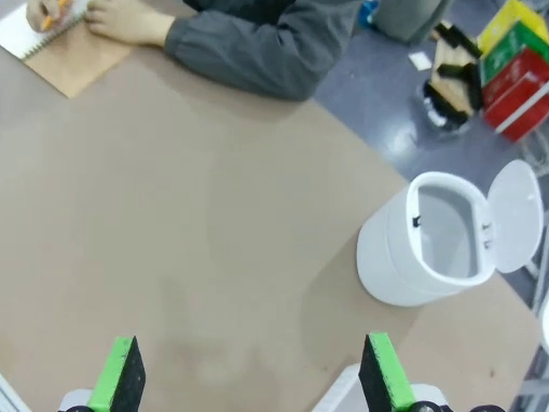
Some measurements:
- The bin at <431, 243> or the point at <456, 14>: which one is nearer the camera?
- I'd say the bin at <431, 243>.
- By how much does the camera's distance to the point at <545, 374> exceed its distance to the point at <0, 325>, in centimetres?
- The point at <545, 374> is farther by 110.8cm.
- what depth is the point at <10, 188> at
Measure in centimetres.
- Roughly 45.2cm from the viewpoint.
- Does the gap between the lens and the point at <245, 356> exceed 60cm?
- nope
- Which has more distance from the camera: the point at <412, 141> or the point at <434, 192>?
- The point at <412, 141> is further.
